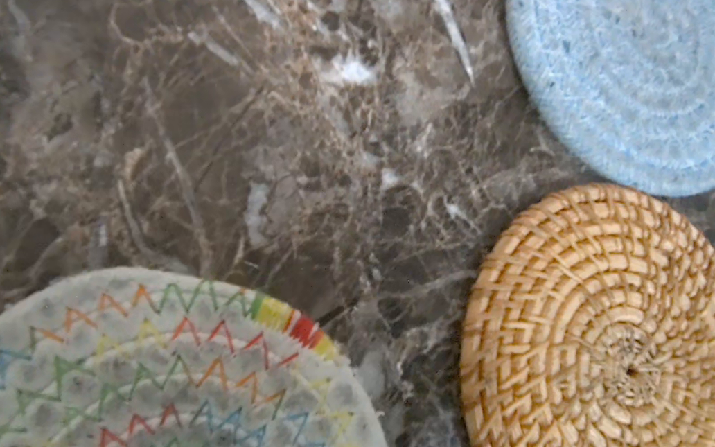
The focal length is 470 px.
Find the distance between point <27, 386> and the cream coaster at <118, 432>.
0.8 inches
Estimate the camera's range to the cream coaster at <118, 432>.
3.9 inches
Does point <587, 200> fall at a range of less than 3.3 inches from the camera?
no
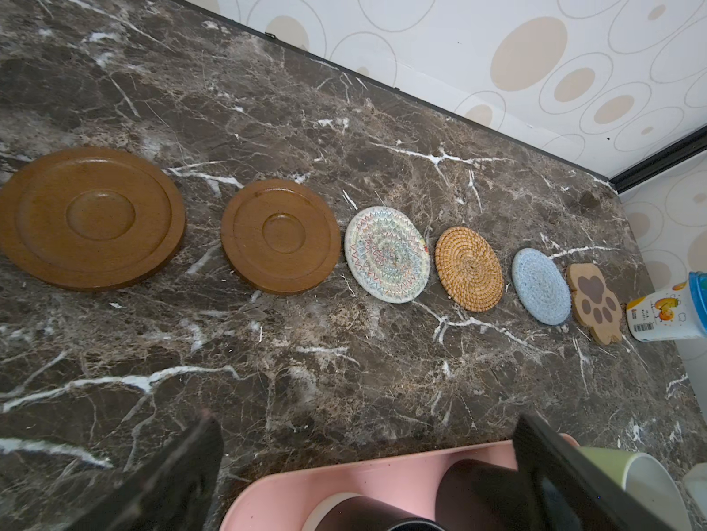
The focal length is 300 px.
Find the distance between the nubbly grey-blue woven coaster at <541, 286> and the matt wooden paw-shaped coaster at <594, 301>.
4.5 inches
Estimate the camera's range to point <100, 232>.
9.2 inches
Does the nubbly grey-blue woven coaster at <541, 286> fall at a range of less than 26 inches from the camera?
yes
